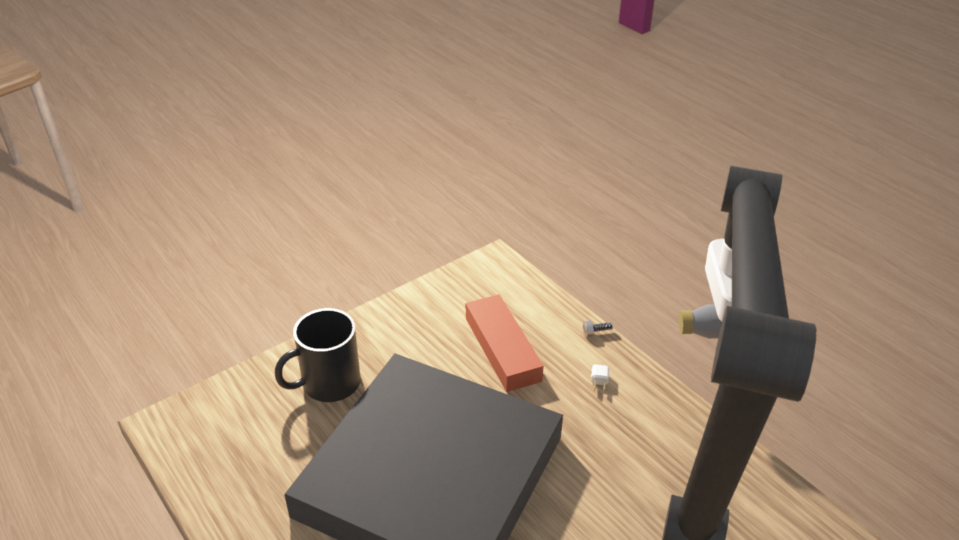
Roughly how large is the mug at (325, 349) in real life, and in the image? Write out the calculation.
True span ≈ 11.8 cm
Opposite edges: (309, 396), (340, 311)
Span in the image = sqrt((340 - 309)^2 + (396 - 311)^2) = 90 px
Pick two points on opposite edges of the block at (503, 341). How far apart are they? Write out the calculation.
True span ≈ 6.1 cm
Opposite edges: (485, 352), (522, 331)
Span in the image = sqrt((522 - 485)^2 + (352 - 331)^2) = 43 px
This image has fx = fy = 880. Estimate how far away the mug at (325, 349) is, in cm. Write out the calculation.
Distance = focal length * true span / span in the image = 880 * 11.8 / 90 = 115.4 cm
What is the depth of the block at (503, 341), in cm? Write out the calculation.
Distance = focal length * true span / span in the image = 880 * 6.1 / 43 = 124.8 cm
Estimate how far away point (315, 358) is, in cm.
111.4
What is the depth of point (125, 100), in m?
3.169
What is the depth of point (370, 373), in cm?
120.6
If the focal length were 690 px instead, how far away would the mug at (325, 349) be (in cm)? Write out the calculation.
Distance = focal length * true span / span in the image = 690 * 11.8 / 90 = 90.5 cm
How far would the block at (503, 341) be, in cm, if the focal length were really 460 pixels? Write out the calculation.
Distance = focal length * true span / span in the image = 460 * 6.1 / 43 = 65.3 cm
